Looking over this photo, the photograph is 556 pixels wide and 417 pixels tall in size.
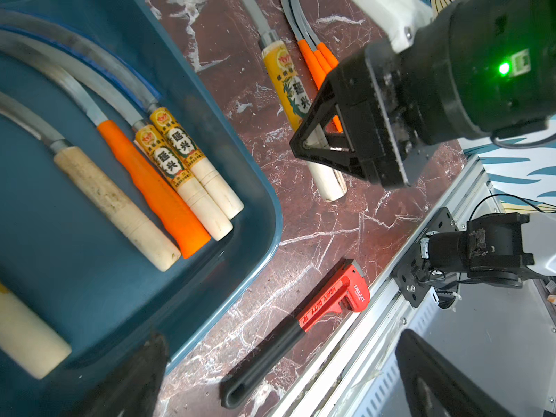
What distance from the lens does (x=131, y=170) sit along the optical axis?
8.87 inches

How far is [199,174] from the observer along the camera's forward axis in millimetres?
246

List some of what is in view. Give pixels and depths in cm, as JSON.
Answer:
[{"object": "red wrench", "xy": [332, 300], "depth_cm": 30.4}]

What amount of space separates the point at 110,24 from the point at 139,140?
11.6cm

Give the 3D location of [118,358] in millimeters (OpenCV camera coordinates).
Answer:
(-138, 121, 204)

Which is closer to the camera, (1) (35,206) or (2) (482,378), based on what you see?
(1) (35,206)

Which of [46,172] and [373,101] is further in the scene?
[46,172]

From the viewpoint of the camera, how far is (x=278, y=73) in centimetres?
18.3

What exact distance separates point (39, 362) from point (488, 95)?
1.017ft

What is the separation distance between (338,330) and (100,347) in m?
0.268

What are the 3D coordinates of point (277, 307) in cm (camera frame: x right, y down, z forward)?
(0.0, 11.4, 28.7)

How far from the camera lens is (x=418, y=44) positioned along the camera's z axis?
0.108 metres

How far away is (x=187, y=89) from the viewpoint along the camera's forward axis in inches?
8.64

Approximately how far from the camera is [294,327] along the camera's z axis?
27.7 cm

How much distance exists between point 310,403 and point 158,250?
252 millimetres

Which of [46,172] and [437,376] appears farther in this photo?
[46,172]

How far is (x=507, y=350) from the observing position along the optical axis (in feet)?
1.573

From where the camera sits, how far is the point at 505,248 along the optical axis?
29.6cm
